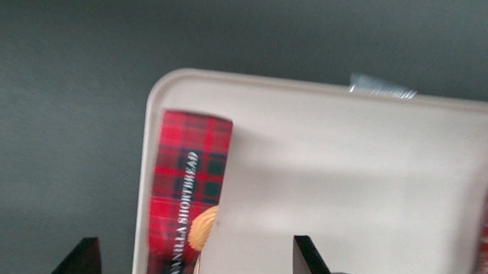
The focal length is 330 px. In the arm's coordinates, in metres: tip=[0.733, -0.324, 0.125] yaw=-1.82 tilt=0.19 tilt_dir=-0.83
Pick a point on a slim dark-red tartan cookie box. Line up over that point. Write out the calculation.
Slim dark-red tartan cookie box: at (184, 213)
Going straight down, the gripper lands at: (193, 229)
Gap right in the picture: about -0.004 m
Gap up in the picture: about 0.009 m
Picture right, in the arm's axes = (cos(yaw), sin(yaw)) = (cos(-1.82), sin(-1.82)) = (-0.247, -0.969)
Picture up, in the arm's axes = (-sin(yaw), cos(yaw)) = (0.969, -0.247)
Move = gap right * picture right + gap up * picture up = -0.004 * (-0.247, -0.969) + 0.009 * (0.969, -0.247) = (0.010, 0.002) m
New position = tip + move = (0.733, -0.324) + (0.010, 0.002) = (0.743, -0.322) m
Distance to move = sqrt(0.010^2 + 0.002^2) = 0.010 m
Lined up before moving (within 0.02 m)? 0.010 < 0.02, so yes
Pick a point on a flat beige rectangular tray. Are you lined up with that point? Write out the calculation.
Flat beige rectangular tray: at (344, 179)
Going straight down, the gripper lands at: (193, 229)
Gap right in the picture: about 0.138 m
Gap up in the picture: about 0.009 m
Picture right, in the arm's axes = (cos(yaw), sin(yaw)) = (cos(-1.82), sin(-1.82)) = (-0.247, -0.969)
Picture up, in the arm's axes = (-sin(yaw), cos(yaw)) = (0.969, -0.247)
Move = gap right * picture right + gap up * picture up = 0.138 * (-0.247, -0.969) + 0.009 * (0.969, -0.247) = (-0.025, -0.136) m
New position = tip + move = (0.733, -0.324) + (-0.025, -0.136) = (0.708, -0.460) m
Distance to move = sqrt((-0.025)^2 + (-0.136)^2) = 0.138 m
Lined up (within 0.02 m)? 0.138 >= 0.02, so no
